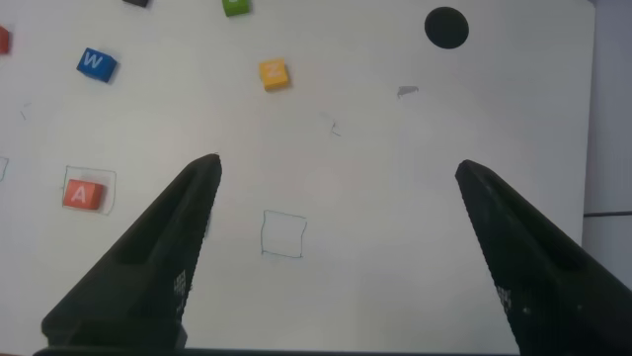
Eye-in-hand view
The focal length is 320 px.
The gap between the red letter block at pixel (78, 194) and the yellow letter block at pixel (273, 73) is 214 millimetres.
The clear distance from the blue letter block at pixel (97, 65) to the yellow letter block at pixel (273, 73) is 171 millimetres.
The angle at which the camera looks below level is 81°.
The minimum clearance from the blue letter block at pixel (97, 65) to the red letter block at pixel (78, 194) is 119 millimetres.
